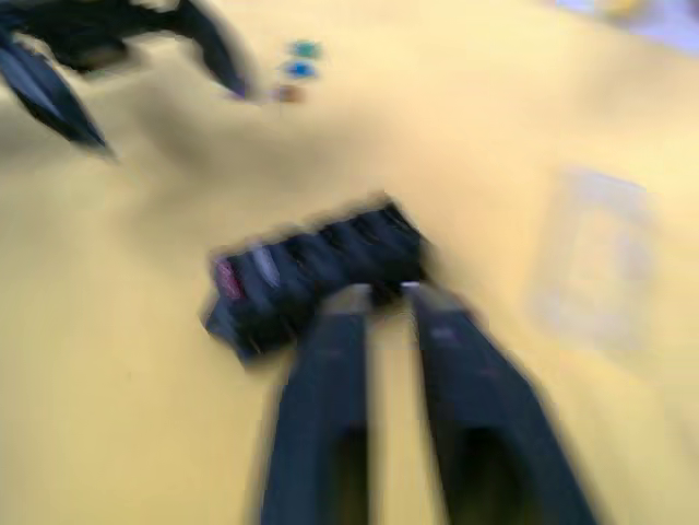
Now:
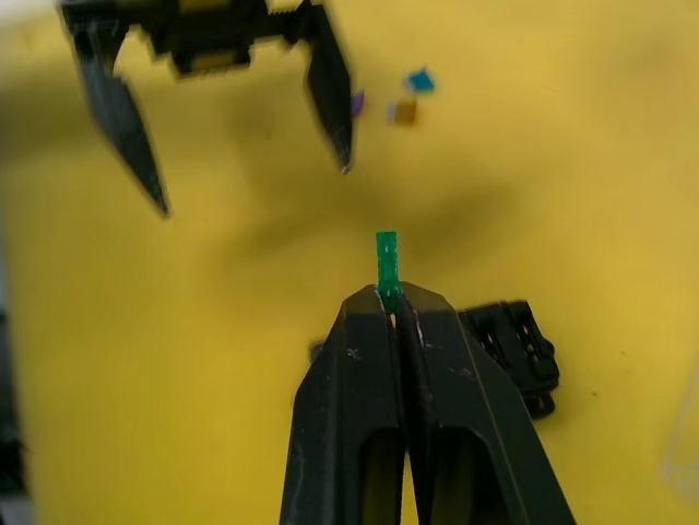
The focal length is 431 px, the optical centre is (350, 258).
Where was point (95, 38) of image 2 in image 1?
moved
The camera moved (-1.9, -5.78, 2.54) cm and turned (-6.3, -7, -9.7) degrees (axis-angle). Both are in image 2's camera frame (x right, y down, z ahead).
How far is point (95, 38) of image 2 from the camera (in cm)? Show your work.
In image 1: it moved, so can't triangulate
Depth by eye ~ 15.7 cm
